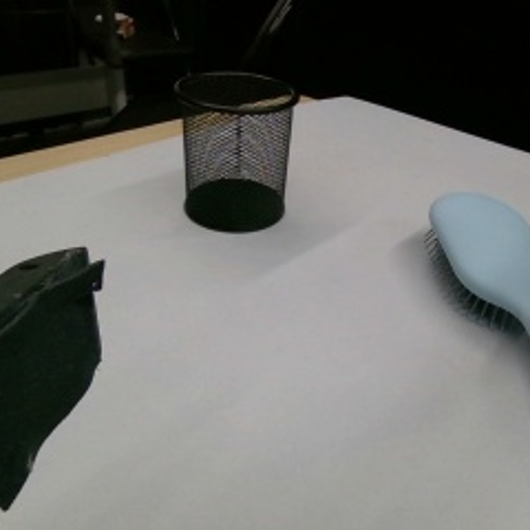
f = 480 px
> With the gripper opened to 10 cm, will the cup located at (237, 151) fit between the fingers?
yes
> Looking at this photo, what's the depth of the hairbrush located at (504, 266) (centimetres)? Digits only.
29.5
> Next: overall length of the cup located at (237, 151). Give it in centimetres. Digits only.
12.5
